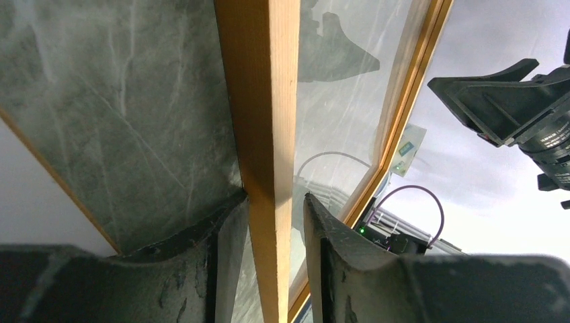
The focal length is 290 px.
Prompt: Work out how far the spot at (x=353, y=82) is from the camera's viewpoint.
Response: Approx. 21.8 cm

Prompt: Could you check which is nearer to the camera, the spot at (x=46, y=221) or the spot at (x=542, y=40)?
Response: The spot at (x=46, y=221)

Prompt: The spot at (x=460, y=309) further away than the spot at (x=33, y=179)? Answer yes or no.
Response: No

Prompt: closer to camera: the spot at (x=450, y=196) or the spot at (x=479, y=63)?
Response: The spot at (x=479, y=63)

